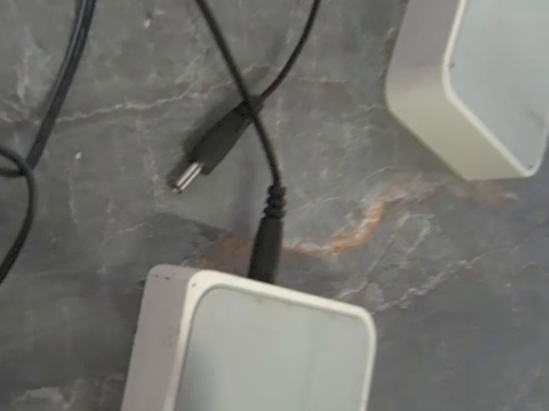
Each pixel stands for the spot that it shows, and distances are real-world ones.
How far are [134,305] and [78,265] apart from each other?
1.9 centimetres

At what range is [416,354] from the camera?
8.10 inches

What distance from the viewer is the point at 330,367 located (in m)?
0.142

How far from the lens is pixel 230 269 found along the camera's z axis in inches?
5.75

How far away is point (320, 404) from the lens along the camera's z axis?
139 mm

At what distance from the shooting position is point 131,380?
118mm

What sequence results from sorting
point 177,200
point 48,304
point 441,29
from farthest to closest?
1. point 441,29
2. point 177,200
3. point 48,304

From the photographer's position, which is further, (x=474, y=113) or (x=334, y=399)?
(x=474, y=113)

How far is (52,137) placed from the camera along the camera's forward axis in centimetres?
11.0

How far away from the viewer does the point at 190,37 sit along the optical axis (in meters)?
0.138

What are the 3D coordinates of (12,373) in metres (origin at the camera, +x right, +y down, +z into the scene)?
(-0.062, 0.038, 0.101)

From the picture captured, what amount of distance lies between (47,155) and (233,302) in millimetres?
57

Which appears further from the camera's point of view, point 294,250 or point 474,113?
point 474,113

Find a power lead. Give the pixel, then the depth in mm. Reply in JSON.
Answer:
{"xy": [265, 243], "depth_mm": 143}

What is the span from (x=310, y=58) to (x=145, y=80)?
0.062 m

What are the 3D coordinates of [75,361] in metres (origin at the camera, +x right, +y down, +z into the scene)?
(-0.050, 0.037, 0.112)

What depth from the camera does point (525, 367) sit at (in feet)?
0.857

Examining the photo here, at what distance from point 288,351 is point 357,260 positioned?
0.061 m
